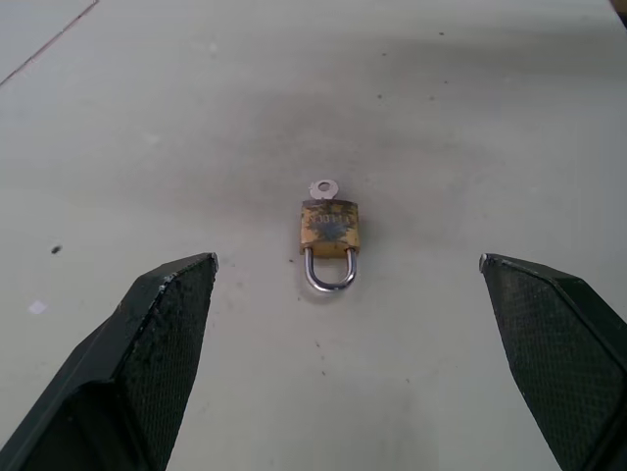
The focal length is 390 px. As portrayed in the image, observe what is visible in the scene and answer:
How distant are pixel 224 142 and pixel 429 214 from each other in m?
0.106

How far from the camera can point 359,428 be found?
11.9cm

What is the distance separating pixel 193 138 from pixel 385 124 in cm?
10.1

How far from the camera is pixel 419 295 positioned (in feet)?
0.488

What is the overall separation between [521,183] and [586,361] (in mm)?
141

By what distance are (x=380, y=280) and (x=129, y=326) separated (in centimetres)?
10.6

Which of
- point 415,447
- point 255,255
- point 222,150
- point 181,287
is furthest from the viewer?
point 222,150

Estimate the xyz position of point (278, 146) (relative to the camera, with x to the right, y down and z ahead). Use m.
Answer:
(-0.018, -0.046, 0.195)

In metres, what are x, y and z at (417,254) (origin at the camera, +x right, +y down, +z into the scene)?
(0.043, 0.007, 0.160)

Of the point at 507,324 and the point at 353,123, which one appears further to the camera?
the point at 353,123

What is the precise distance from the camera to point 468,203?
0.582 feet

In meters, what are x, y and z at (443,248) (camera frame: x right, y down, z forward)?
(0.054, 0.005, 0.162)

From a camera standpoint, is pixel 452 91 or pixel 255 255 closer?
pixel 255 255

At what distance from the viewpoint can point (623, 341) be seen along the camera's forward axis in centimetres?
6.2

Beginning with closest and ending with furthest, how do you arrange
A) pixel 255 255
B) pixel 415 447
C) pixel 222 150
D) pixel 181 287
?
pixel 181 287, pixel 415 447, pixel 255 255, pixel 222 150

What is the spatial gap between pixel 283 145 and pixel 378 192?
55 mm

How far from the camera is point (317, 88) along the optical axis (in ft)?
0.735

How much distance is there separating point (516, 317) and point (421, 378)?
5.3 centimetres

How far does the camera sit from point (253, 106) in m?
0.212

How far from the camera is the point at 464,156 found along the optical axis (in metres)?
0.196

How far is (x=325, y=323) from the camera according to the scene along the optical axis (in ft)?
0.465

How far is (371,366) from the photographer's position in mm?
132

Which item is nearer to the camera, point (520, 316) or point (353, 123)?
point (520, 316)
